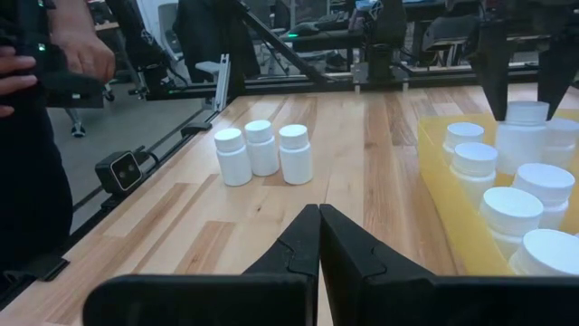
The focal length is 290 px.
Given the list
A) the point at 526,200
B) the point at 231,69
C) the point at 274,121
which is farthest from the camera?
the point at 231,69

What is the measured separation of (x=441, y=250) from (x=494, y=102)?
15.4cm

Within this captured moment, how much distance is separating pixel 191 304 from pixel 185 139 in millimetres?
562

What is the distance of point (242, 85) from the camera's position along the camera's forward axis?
2.491 feet

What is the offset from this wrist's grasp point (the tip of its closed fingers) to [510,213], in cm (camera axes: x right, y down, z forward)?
(14.0, 1.5, 9.1)

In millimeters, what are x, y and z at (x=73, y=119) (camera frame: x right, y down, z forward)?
(-2183, -455, 2896)

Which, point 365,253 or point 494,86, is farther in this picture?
point 494,86

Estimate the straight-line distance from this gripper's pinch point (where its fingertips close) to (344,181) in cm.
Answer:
27.8

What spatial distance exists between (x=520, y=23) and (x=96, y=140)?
10.542 feet

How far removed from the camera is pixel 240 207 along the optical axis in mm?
357

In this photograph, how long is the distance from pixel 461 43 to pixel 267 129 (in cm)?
23.6

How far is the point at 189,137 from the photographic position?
571 mm

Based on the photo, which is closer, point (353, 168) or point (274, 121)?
point (353, 168)

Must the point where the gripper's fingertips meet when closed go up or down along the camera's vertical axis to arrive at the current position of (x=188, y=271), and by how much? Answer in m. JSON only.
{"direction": "down", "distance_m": 0.084}

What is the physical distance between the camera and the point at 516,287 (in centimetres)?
3.5

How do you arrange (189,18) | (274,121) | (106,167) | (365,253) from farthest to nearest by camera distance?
(189,18)
(274,121)
(106,167)
(365,253)

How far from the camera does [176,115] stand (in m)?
3.11

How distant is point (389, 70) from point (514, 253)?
1.843 ft

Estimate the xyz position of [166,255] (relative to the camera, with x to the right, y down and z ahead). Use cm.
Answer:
(-13.0, 9.4, 30.1)

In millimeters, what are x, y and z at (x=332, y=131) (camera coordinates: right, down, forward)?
(71, -58, 519)

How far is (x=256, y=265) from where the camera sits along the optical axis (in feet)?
0.21

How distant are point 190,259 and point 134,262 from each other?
60 millimetres

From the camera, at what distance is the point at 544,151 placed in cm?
30.7

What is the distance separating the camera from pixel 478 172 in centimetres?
26.6

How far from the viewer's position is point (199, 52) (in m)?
1.78

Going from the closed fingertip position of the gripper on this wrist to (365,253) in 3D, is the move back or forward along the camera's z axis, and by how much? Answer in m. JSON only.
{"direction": "back", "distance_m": 0.041}
